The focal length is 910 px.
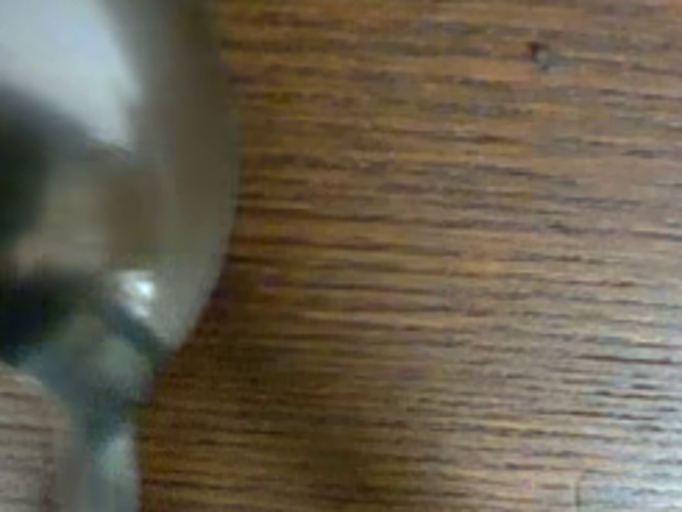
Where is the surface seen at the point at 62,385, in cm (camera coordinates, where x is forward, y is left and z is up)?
(7.8, 2.5, -1.1)

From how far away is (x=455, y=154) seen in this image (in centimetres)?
7.6

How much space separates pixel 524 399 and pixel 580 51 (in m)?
0.031

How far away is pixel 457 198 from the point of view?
0.253 ft

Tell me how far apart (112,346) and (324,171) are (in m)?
0.023

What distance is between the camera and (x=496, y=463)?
0.086m

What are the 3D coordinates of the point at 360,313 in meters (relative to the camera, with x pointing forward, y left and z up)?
(0.080, -0.002, -0.005)

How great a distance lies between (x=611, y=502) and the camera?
0.290 ft

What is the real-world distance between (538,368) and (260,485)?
28 mm

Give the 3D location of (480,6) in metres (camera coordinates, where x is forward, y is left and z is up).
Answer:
(0.072, -0.010, 0.019)

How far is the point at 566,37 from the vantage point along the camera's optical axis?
74 millimetres

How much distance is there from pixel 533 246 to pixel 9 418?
50 mm

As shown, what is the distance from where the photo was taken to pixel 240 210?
76 millimetres

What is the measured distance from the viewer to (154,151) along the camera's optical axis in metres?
0.070

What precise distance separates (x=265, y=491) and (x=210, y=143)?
34 mm

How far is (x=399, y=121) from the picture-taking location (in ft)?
0.245

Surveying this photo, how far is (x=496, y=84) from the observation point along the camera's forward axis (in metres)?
0.074
